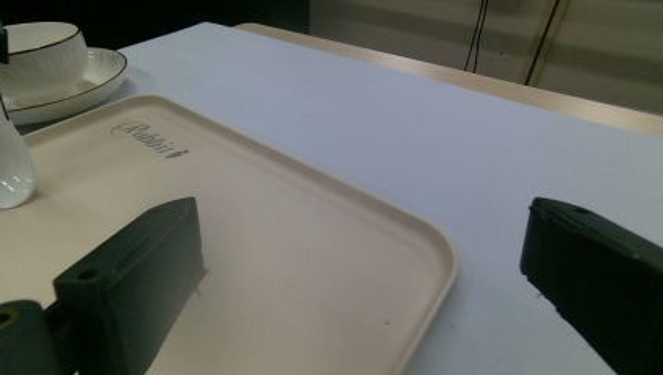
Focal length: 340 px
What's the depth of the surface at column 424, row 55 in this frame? About 142.1 cm.
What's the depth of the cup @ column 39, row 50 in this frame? About 32.3 cm.
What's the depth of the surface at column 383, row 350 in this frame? About 16.9 cm.
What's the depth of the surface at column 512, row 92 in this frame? About 41.9 cm.
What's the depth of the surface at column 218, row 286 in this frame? About 20.0 cm.
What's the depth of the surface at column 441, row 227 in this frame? About 23.2 cm.
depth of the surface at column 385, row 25 About 145.5 cm.
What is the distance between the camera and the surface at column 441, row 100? About 36.7 cm.
